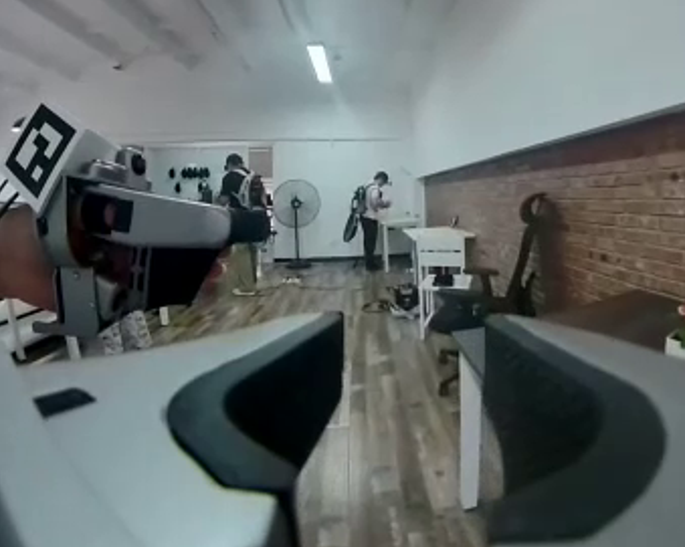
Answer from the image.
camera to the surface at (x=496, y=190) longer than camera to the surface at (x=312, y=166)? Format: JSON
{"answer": false}
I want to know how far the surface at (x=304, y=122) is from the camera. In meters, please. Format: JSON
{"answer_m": 4.61}
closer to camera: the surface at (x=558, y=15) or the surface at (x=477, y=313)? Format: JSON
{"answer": "surface at (x=558, y=15)"}
